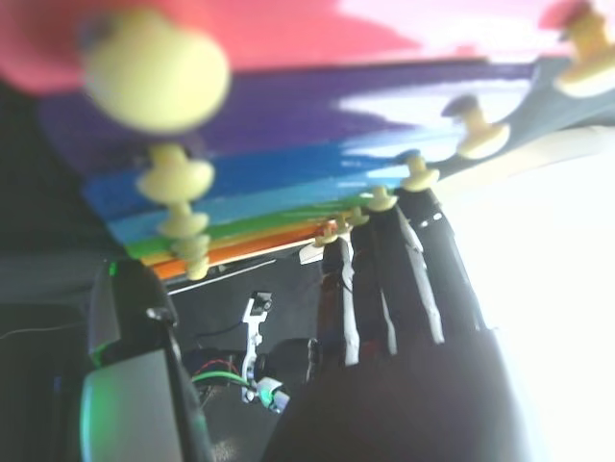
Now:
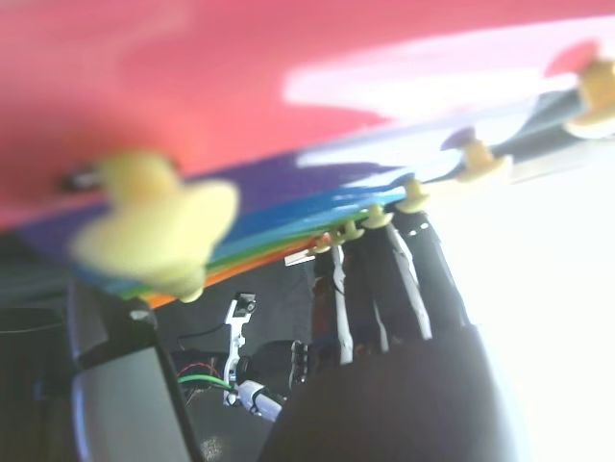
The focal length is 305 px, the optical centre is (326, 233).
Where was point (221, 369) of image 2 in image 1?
[239, 366]
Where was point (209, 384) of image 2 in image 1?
[227, 381]
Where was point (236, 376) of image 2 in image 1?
[254, 374]
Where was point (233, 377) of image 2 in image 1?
[250, 375]
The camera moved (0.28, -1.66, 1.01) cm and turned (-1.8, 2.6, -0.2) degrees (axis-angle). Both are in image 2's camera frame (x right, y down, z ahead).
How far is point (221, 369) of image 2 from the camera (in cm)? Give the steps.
Match in image 1: (239, 366)
Lens distortion: small
Corrected for the turn = (239, 366) rotated by (1.8, -2.6, 0.2) degrees = (225, 356)
Disparity in y = 356 - 369 = -13 px
Pixels from centre = 356 - 233 = 123 px
Depth = (focal length * move down - pixels from centre * move ahead) / disparity = (305 * (-1.66) - 123 * 1.01) / (-13) = (-506.3 - 124.23) / (-13) = -630.53 / (-13) = 48.5 cm
